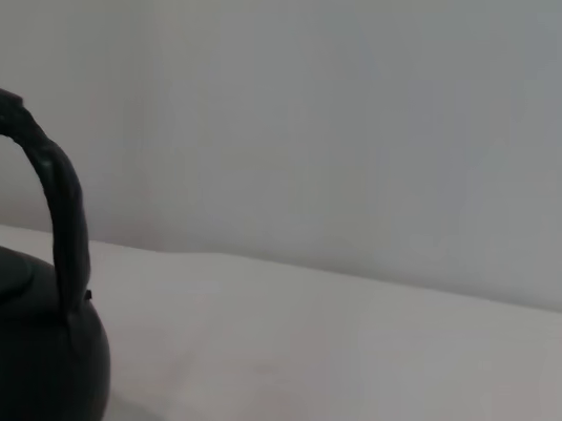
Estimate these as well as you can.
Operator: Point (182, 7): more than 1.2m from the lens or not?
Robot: nope
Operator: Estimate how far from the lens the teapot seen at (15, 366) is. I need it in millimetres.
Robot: 217mm.
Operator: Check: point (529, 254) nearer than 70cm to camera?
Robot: yep
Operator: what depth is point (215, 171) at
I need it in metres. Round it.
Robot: It's roughly 0.54m from the lens.
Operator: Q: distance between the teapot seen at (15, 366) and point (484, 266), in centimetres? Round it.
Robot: roughly 39cm
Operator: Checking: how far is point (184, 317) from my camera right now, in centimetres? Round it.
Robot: The camera is 42cm from point (184, 317).
